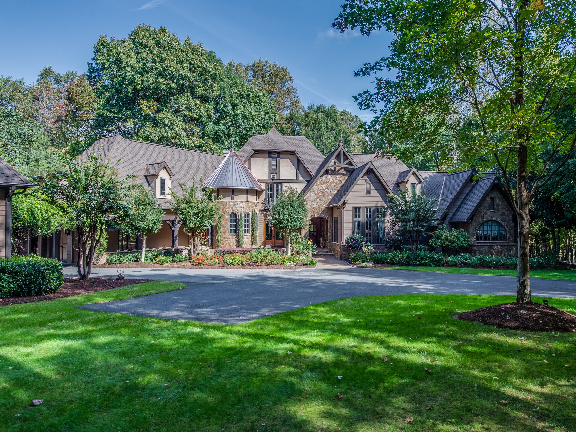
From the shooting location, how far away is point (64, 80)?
124 ft

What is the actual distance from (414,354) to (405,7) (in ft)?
24.1

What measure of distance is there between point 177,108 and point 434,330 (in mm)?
33182

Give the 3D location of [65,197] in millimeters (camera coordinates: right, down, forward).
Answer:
(-7612, -629, 11242)

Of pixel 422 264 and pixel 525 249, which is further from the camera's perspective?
pixel 422 264

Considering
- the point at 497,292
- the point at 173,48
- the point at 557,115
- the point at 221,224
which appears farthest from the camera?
the point at 173,48

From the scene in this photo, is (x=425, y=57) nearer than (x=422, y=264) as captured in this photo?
Yes

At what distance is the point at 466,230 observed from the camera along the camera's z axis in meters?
21.4

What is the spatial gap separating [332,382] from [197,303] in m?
5.42

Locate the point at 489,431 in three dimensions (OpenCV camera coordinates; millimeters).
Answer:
(1946, 2088, 3178)

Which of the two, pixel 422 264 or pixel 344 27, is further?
pixel 422 264

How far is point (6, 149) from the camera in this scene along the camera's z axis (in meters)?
27.0

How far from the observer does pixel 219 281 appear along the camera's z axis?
12.6m

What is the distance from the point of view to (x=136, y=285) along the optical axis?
11.4 metres

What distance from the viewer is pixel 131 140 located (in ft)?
84.5

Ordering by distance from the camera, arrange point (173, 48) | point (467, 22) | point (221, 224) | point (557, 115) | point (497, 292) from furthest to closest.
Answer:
point (173, 48) → point (221, 224) → point (557, 115) → point (497, 292) → point (467, 22)

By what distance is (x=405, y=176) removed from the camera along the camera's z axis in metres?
24.2

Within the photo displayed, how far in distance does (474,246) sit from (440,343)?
60.1ft

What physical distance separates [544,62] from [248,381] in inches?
319

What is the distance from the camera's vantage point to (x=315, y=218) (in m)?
28.2

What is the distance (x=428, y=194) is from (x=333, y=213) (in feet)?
23.7

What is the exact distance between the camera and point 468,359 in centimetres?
480

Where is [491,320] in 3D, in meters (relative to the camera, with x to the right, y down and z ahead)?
(4.00, 2.05, 6.46)
